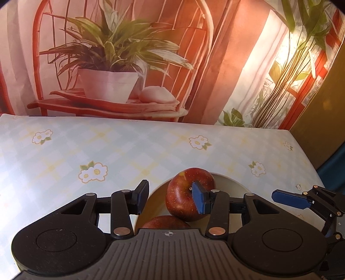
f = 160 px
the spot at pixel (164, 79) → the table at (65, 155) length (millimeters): 259
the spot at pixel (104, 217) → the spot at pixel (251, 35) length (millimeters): 450
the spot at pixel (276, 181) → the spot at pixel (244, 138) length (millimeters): 128
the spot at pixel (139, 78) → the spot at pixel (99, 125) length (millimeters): 138
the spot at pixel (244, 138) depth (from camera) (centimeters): 36
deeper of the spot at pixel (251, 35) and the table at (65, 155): spot at pixel (251, 35)
